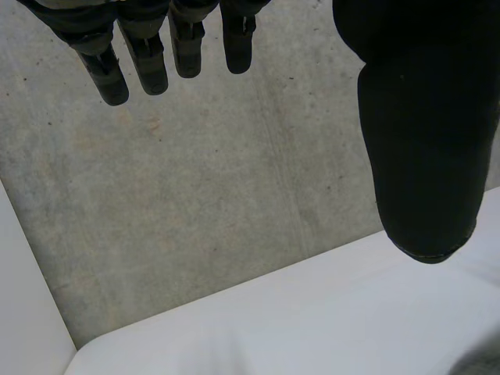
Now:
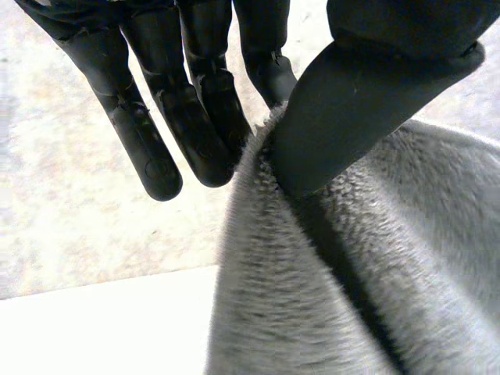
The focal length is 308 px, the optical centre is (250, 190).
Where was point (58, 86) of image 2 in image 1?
[99, 134]
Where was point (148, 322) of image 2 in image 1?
[232, 340]
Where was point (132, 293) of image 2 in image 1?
[208, 312]
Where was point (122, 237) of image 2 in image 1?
[186, 261]
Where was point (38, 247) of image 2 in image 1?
[115, 284]
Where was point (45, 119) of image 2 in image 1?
[95, 168]
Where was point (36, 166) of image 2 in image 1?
[97, 213]
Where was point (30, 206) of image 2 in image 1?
[100, 249]
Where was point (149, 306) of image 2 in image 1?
[228, 323]
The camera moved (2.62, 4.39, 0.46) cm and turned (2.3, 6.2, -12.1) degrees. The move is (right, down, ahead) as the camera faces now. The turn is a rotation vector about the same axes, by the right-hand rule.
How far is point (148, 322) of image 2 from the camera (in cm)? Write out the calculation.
In image 1: (232, 340)
Lens distortion: small
With the camera's turn undone = (232, 340) rotated by (-2.3, -6.2, 12.1) degrees = (164, 347)
Parallax in y = 347 - 322 = 25 px
Pixels from centre = 347 - 190 = 157 px
Depth = (focal length · move down - pixels from centre · move ahead) / parallax = (308 · 4.39 - 157 · 0.46) / 25 = (1352.12 - 72.22) / 25 = 1279.9 / 25 = 51.2 cm
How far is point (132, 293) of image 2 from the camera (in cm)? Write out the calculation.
In image 1: (208, 312)
Lens distortion: small
With the camera's turn undone = (208, 312) rotated by (-2.3, -6.2, 12.1) degrees = (145, 314)
Parallax in y = 314 - 293 = 21 px
Pixels from centre = 314 - 190 = 124 px
Depth = (focal length · move down - pixels from centre · move ahead) / parallax = (308 · 4.39 - 124 · 0.46) / 21 = (1352.12 - 57.04) / 21 = 1295.08 / 21 = 61.7 cm
